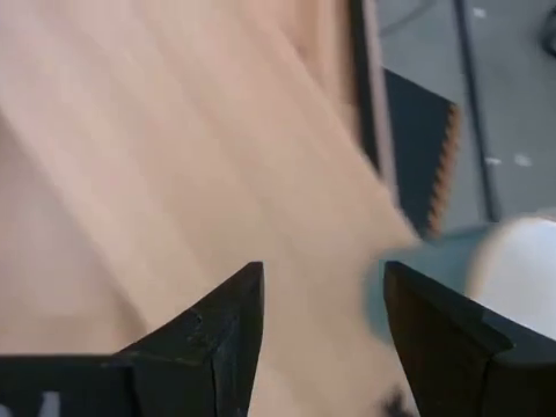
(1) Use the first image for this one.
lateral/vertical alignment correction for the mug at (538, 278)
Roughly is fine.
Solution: 0.12 m to the right and 0.05 m down to line up with the mug at (538, 278).
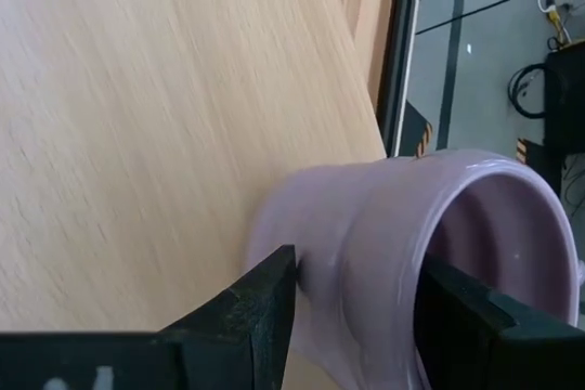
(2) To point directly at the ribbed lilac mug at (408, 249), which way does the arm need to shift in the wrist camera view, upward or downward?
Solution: Up, toward the ribbed lilac mug at (408, 249).
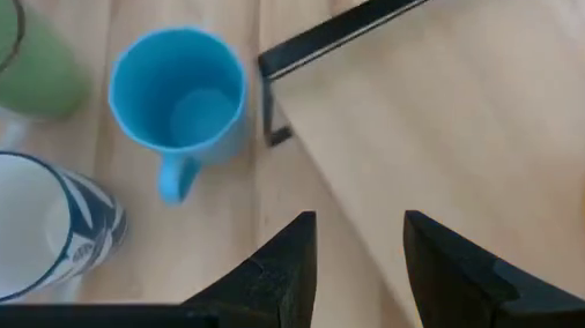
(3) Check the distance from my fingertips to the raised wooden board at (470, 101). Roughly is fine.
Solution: That's about 0.14 m.
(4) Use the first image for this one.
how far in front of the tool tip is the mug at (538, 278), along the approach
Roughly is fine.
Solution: 0.08 m or so.
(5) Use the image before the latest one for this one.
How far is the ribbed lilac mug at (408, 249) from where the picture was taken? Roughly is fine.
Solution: 0.08 m.
